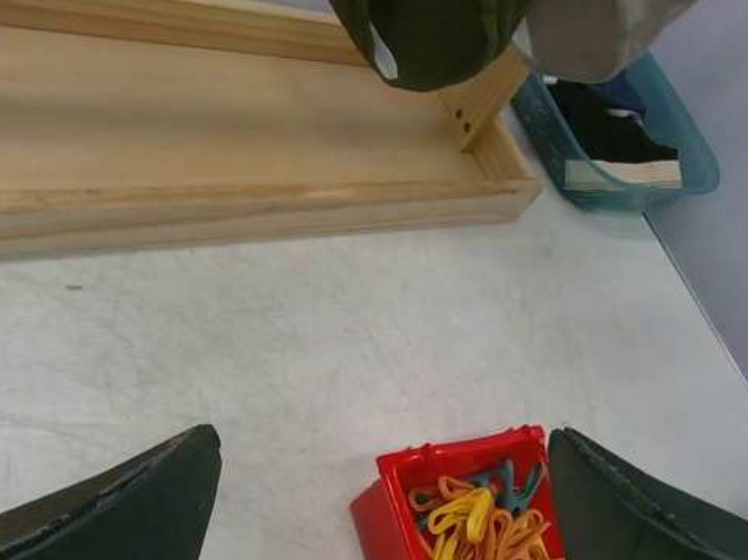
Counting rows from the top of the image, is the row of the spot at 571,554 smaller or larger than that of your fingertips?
Larger.
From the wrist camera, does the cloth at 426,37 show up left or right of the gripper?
Right.
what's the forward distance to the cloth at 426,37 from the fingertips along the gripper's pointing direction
0.410 metres.
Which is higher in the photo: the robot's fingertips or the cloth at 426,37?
The cloth at 426,37.
